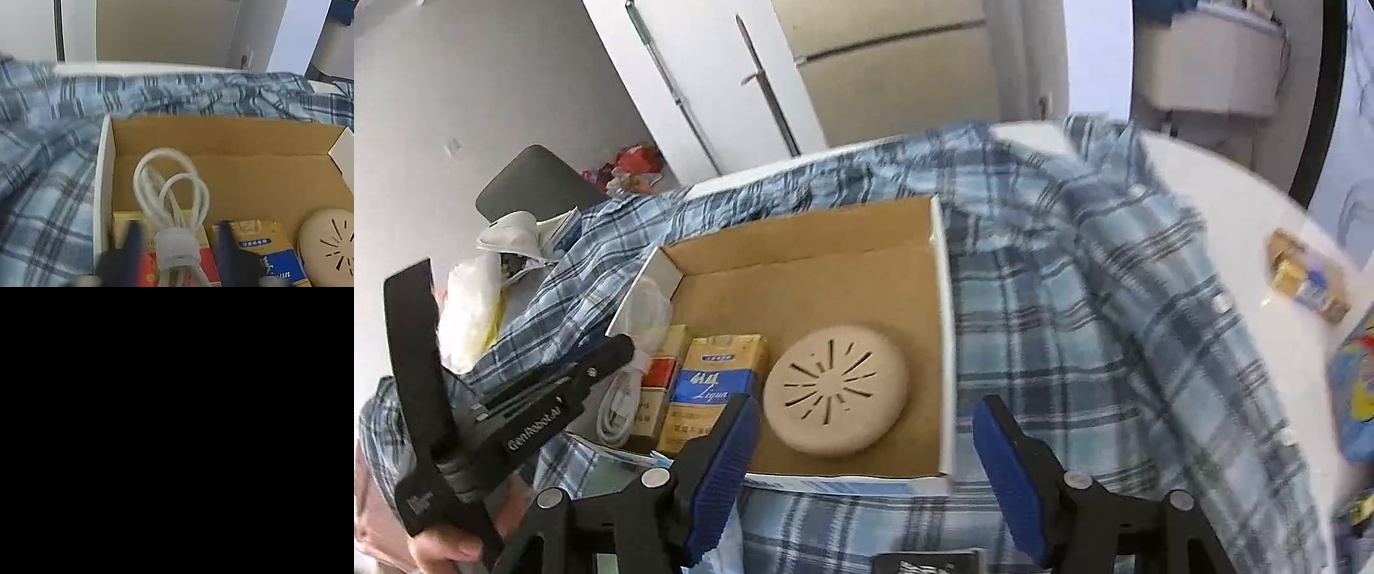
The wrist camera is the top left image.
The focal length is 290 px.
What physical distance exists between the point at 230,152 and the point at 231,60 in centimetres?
153.0

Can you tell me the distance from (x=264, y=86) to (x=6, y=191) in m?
0.323

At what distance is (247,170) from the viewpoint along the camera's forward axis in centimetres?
24.8

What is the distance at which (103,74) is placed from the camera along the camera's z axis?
339mm

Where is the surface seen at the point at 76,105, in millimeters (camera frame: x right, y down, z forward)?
(-105, -41, 285)

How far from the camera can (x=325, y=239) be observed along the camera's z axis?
7.21 inches

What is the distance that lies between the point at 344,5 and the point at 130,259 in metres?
1.455

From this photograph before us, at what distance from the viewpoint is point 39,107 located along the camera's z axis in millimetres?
278

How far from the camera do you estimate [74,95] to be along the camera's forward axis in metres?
0.297

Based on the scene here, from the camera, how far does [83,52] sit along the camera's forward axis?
122.4 centimetres

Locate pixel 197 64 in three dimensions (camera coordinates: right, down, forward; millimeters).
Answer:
(83, -316, 1110)

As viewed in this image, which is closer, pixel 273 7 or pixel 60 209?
pixel 60 209

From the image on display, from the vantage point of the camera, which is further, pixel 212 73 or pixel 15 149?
pixel 212 73

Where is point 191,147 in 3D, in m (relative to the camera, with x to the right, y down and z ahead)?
(0.013, 0.004, 0.248)

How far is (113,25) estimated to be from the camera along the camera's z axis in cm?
95.5

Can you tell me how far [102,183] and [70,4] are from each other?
1.171 meters

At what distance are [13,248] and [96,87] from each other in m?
0.202

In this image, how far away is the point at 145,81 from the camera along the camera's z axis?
1.099 feet

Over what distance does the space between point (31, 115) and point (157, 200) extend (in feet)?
0.609

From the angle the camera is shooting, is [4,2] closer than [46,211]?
No

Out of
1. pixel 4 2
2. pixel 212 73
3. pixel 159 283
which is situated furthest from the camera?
pixel 4 2

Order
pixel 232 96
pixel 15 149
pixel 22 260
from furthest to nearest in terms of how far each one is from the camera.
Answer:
pixel 232 96
pixel 15 149
pixel 22 260

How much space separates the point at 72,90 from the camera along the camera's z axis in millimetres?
302
